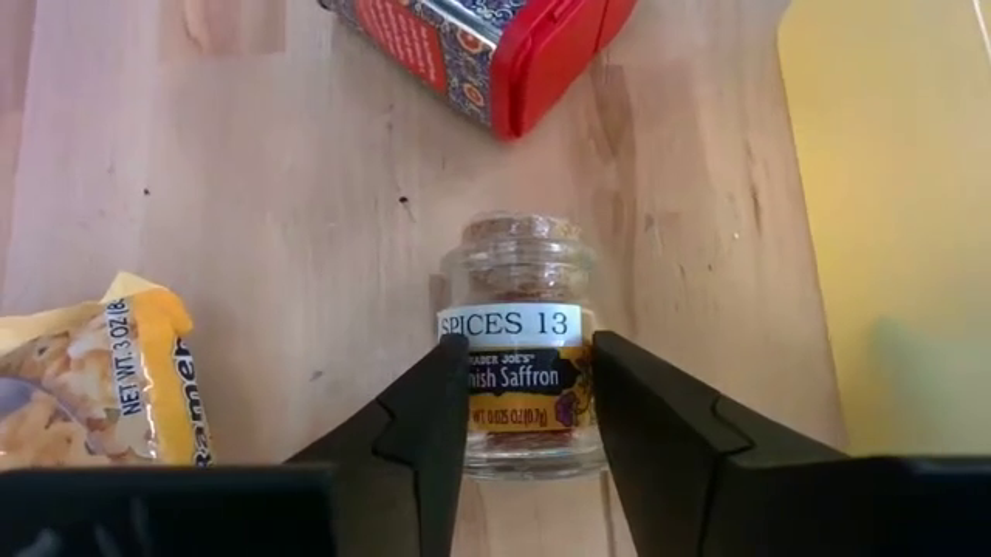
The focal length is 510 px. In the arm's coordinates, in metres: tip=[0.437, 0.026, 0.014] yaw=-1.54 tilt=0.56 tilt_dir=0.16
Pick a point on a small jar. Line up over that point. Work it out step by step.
Small jar: at (517, 268)
Where the gripper would land: (539, 360)
Gap right in the picture ≈ -0.004 m
Gap up in the picture ≈ 0.019 m
Picture right, in the arm's axes = (cos(yaw), sin(yaw)) = (cos(-1.54), sin(-1.54)) = (0.031, -1.000)
Picture up, in the arm's axes = (-sin(yaw), cos(yaw)) = (1.000, 0.031)
Move = gap right × picture right + gap up × picture up = -0.004 × (0.031, -1.000) + 0.019 × (1.000, 0.031) = (0.019, 0.005) m
Goal = tip + move = (0.437, 0.026) + (0.019, 0.005) = (0.456, 0.031) m
Distance to move = √(0.019² + 0.005²) = 0.01965 m
Already lined up (within 0.02 m)? 0.01965 < 0.02, so yes
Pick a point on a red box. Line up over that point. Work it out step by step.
Red box: at (500, 53)
Where the gripper would land: (539, 360)
Gap right in the picture ≈ -0.008 m
Gap up in the picture ≈ 0.065 m
Picture right, in the arm's axes = (cos(yaw), sin(yaw)) = (cos(-1.54), sin(-1.54)) = (0.031, -1.000)
Picture up, in the arm's axes = (-sin(yaw), cos(yaw)) = (1.000, 0.031)
Move = gap right × picture right + gap up × picture up = -0.008 × (0.031, -1.000) + 0.065 × (1.000, 0.031) = (0.065, 0.010) m
Goal = tip + move = (0.437, 0.026) + (0.065, 0.010) = (0.502, 0.036) m
Distance to move = √(0.065² + 0.010²) = 0.066 m
Already lined up (within 0.02 m)? 0.066 ≥ 0.02, so no
